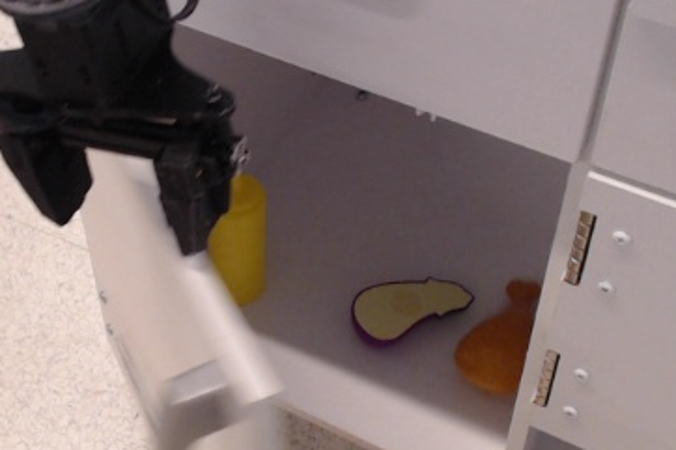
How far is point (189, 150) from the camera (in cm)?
36.7
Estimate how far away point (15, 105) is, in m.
0.394
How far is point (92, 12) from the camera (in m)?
0.344
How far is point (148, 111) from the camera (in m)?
0.362
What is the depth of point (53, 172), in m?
0.414
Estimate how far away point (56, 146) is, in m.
0.417
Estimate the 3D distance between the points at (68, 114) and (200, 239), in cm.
6.4
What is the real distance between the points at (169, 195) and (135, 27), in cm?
5.7
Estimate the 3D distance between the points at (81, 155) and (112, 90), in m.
0.073
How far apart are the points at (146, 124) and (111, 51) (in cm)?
3.6
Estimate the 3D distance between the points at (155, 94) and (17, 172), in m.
0.071
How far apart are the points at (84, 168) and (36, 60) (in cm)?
8.0
